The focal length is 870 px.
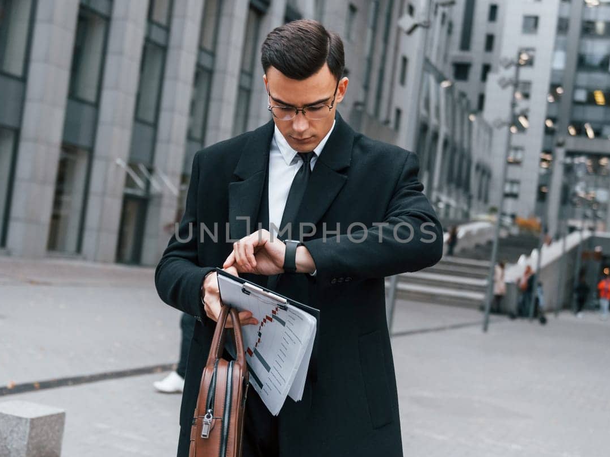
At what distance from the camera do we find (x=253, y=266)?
1.97 m

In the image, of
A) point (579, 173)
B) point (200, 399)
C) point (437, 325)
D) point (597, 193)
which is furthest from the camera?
point (597, 193)

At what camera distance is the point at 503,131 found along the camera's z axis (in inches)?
3080

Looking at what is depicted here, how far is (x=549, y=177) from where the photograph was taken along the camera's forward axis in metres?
75.2

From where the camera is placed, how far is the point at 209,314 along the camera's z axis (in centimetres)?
212

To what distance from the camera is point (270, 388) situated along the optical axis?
212cm

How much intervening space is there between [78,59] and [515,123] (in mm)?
50074

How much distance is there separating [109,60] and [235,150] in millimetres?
25086

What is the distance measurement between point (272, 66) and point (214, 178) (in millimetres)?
410

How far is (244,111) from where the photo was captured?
3500 centimetres

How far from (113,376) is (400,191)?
6.99 metres

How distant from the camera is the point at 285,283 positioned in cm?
220

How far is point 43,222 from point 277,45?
74.1 ft

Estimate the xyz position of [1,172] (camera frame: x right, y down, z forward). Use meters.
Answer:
(-7.87, -1.45, 22.61)

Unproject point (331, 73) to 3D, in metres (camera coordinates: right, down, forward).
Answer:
(0.07, -0.38, 2.16)

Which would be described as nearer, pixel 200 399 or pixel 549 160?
pixel 200 399

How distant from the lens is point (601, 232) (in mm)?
55812

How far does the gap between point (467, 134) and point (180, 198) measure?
1546 inches

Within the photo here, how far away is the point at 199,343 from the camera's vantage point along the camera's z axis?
2.31 metres

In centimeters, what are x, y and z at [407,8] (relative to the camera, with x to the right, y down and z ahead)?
(576, -1244, 4928)

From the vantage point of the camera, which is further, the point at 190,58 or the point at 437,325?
the point at 190,58

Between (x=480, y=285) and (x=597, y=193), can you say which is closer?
(x=480, y=285)

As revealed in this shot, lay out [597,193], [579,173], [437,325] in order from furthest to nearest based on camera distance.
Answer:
[597,193], [579,173], [437,325]
